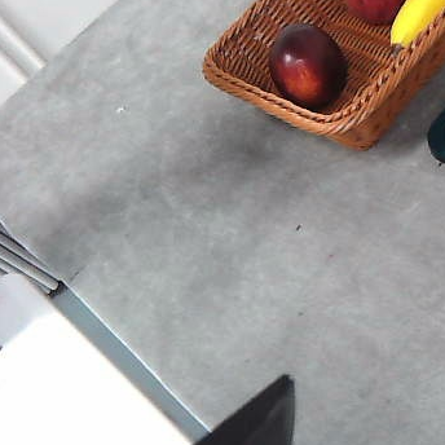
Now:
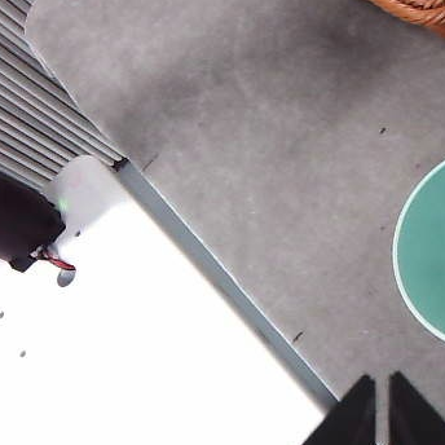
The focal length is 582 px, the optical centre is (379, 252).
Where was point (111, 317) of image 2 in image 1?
[30, 428]
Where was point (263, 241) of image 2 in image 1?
[186, 337]
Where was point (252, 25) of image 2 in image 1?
[178, 146]
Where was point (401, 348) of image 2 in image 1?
[321, 424]
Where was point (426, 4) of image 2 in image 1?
[327, 118]
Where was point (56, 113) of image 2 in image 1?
out of view
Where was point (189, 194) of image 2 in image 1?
[114, 300]
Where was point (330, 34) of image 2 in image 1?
[249, 150]
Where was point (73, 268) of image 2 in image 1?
out of view
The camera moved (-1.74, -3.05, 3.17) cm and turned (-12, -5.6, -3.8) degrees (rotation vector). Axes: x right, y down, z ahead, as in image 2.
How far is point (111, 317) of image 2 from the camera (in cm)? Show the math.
In image 1: (30, 428)
Lens distortion: small
Without the rotation = (30, 428) rotated by (12, 5.6, 3.8) degrees = (108, 276)
Shift in y = 276 - 317 = -41 px
Pixels from centre = 276 - 252 = 24 px
Depth = (focal length · move down - pixels from centre · move ahead) / shift = (582 · (-3.05) - 24 · 3.17) / (-41) = (-1775.1 - 76.08) / (-41) = -1851.18 / (-41) = 45.2 cm
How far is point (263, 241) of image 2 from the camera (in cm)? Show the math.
In image 1: (186, 337)
Lens distortion: small
Without the rotation = (186, 337) rotated by (12, 5.6, 3.8) degrees = (247, 203)
Shift in y = 203 - 241 = -38 px
Pixels from centre = 203 - 252 = -49 px
Depth = (focal length · move down - pixels from centre · move ahead) / shift = (582 · (-3.05) - (-49) · 3.17) / (-38) = (-1775.1 - (-155.33)) / (-38) = -1619.77 / (-38) = 42.6 cm
